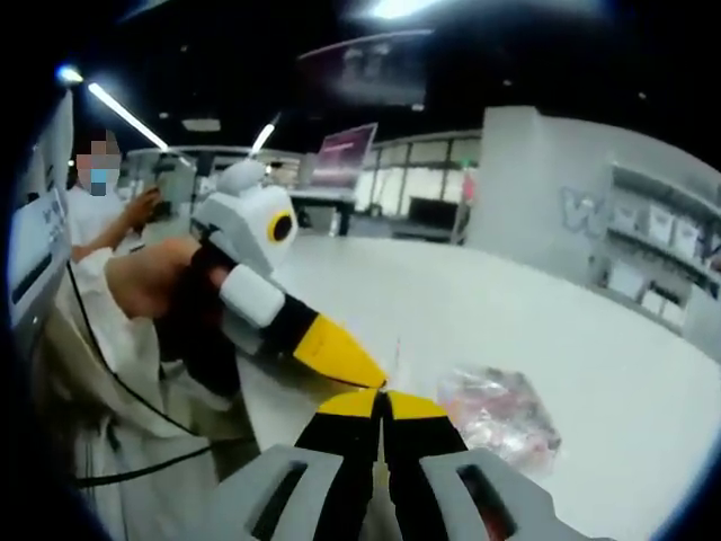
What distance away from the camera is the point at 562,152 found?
180.6 cm

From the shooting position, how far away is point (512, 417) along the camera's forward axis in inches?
4.42

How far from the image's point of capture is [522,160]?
2.196 metres

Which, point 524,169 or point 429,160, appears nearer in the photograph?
point 524,169

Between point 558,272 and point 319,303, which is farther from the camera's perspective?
point 558,272

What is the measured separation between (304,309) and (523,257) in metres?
2.875

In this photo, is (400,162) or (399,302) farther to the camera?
(400,162)

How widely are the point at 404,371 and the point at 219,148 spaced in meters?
6.712

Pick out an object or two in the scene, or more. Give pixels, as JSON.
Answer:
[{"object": "person", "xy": [96, 197]}, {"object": "crinkly clear bag", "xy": [496, 411]}]

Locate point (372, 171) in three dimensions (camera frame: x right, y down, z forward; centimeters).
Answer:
(-8.9, -248.9, 502.8)

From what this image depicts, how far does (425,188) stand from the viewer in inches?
162.28

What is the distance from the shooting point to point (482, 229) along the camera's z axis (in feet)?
8.895

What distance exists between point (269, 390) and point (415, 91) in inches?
30.11

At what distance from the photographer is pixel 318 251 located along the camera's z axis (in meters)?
0.502

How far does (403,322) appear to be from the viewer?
249 millimetres

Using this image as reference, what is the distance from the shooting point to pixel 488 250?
2.689 meters

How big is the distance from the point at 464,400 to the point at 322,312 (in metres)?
0.160

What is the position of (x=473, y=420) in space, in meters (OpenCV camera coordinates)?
(0.058, 0.084, 0.117)
